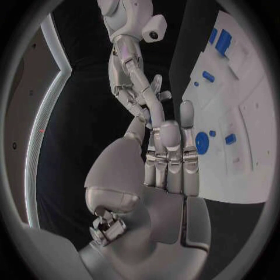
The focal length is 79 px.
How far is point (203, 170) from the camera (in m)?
0.192
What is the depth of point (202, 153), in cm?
19.6
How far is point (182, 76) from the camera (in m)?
0.353
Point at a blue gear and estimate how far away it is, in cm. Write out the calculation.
Pixel: (202, 143)
Edges: (202, 132), (202, 154)
Span in the image = 154 − 132 = 22 px
Physical span ≈ 5.6 cm
Distance from the camera = focal length × physical span / span in the image = 79 × 5.6 / 22 = 20.1 cm
